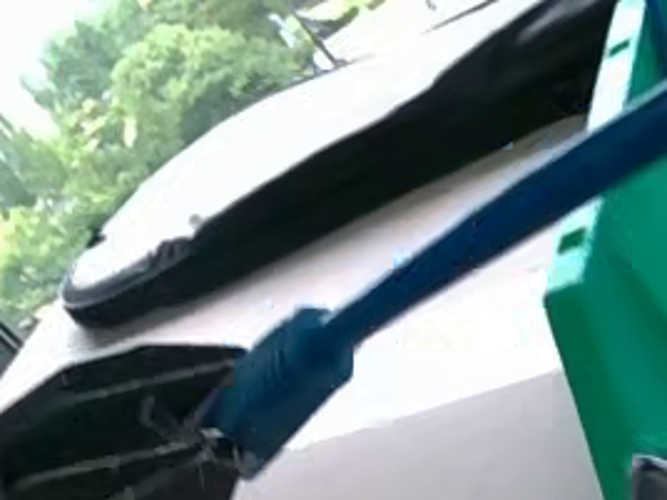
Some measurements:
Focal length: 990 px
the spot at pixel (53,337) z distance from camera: 759mm
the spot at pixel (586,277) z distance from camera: 208mm
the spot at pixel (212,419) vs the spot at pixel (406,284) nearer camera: the spot at pixel (406,284)
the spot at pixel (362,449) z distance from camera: 362mm
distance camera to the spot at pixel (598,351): 205mm
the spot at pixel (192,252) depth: 651mm
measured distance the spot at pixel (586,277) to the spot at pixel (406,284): 102mm
